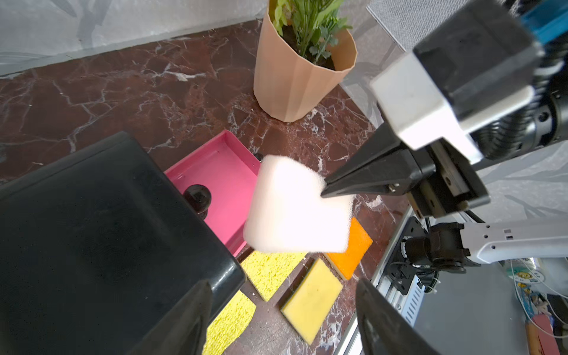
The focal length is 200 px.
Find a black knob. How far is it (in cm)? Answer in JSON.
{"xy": [198, 194], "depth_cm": 21.9}
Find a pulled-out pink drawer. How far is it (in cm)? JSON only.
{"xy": [222, 165], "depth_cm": 40.1}
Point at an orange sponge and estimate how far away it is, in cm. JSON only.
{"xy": [346, 260], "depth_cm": 42.4}
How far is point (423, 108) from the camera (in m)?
0.079
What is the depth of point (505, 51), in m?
0.065
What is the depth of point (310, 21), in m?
0.358
